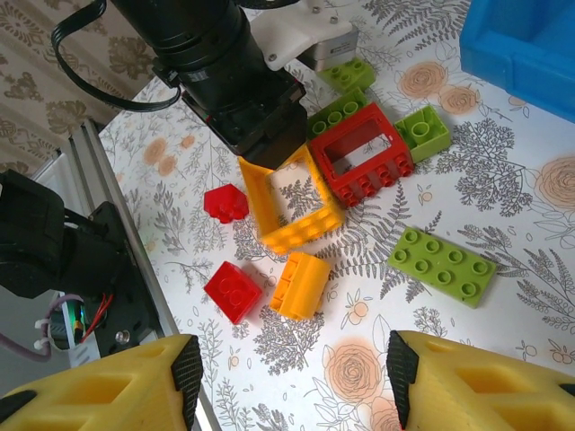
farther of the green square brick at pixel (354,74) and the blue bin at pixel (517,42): the green square brick
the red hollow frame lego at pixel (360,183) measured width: 63 mm
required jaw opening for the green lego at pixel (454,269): 32 mm
